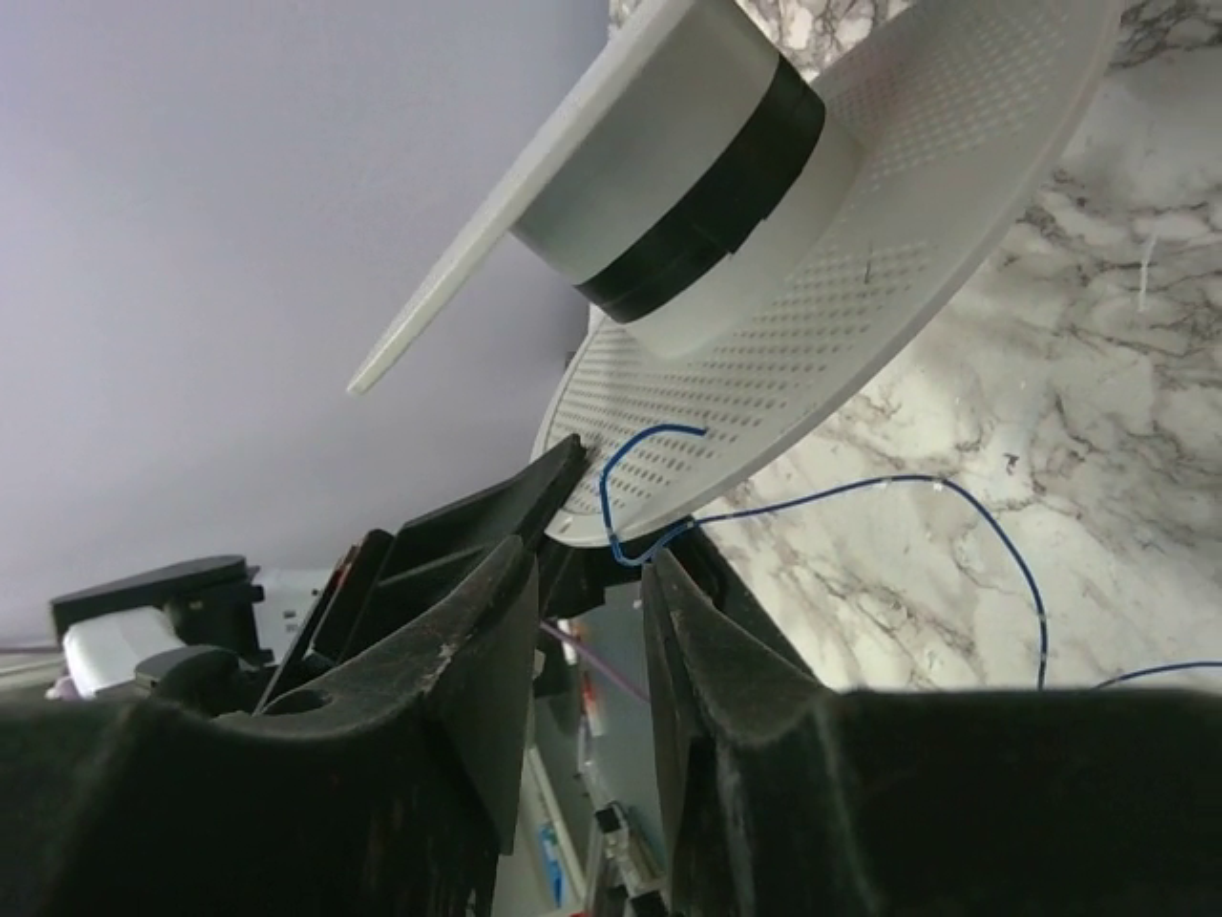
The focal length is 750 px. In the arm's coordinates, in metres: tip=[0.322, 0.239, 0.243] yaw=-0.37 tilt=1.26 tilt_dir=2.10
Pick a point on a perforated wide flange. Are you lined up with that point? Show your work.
Perforated wide flange: at (965, 96)
Where the gripper would land, going straight down: right of the picture
Offset right in the picture ≈ -0.001 m
Offset up in the picture ≈ 0.093 m
Picture right, in the arm's axes = (cos(yaw), sin(yaw)) = (cos(-0.37), sin(-0.37)) = (0.932, -0.362)
Picture up, in the arm's axes = (-sin(yaw), cos(yaw)) = (0.362, 0.932)
Move = offset right × picture right + offset up × picture up = -0.001 × (0.932, -0.362) + 0.093 × (0.362, 0.932) = (0.033, 0.087) m
Goal = tip + move = (0.322, 0.239) + (0.033, 0.087) = (0.355, 0.326) m
Distance to move = √(0.033² + 0.087²) = 0.093 m
Lined up (within 0.02 m)? 0.093 ≥ 0.02, so no
